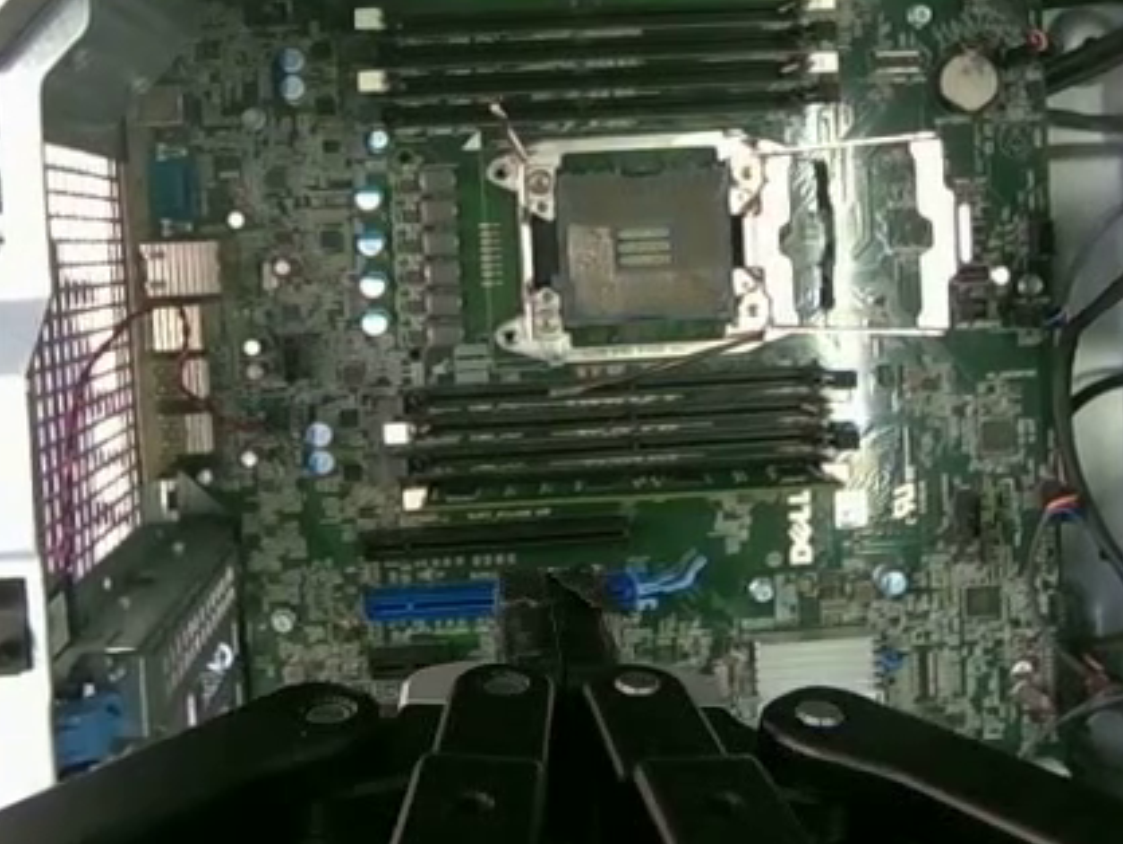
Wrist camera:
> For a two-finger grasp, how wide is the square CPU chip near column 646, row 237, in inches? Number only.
2.3
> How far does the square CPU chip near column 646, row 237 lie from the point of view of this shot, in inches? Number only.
14.1
